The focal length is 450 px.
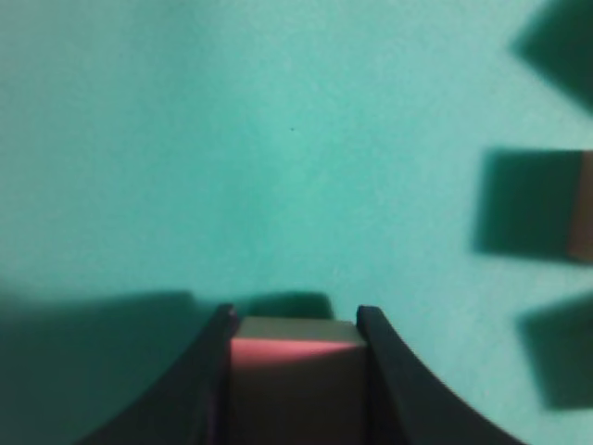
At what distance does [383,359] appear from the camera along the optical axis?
91 mm

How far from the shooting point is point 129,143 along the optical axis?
13.4 cm

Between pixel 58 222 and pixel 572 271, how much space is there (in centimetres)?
15.1

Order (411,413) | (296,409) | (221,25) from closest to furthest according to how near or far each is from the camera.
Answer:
(411,413), (296,409), (221,25)

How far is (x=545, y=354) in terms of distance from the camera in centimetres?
13.5

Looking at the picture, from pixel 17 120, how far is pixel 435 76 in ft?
0.400

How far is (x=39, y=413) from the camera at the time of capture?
14.2cm

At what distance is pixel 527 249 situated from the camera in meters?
0.132

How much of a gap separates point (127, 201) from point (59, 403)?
67 mm

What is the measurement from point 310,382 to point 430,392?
2.9 cm

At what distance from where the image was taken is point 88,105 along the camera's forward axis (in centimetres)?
13.3

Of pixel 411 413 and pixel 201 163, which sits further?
pixel 201 163

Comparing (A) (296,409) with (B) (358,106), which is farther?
(B) (358,106)

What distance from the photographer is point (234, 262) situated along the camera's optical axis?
13.6 centimetres

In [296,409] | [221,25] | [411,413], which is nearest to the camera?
[411,413]

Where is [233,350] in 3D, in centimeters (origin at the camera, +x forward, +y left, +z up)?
(9.9, 1.4, -3.2)

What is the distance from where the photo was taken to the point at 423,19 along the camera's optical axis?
12.8 cm

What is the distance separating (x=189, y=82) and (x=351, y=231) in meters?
0.064

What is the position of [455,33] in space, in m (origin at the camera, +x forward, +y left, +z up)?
(0.128, -0.044, 0.048)

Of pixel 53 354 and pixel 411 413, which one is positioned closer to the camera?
pixel 411 413

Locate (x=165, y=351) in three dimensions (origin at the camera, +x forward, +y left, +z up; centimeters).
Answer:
(13.9, 4.0, -4.4)

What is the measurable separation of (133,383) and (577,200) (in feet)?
0.462

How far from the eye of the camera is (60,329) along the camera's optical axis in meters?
0.140
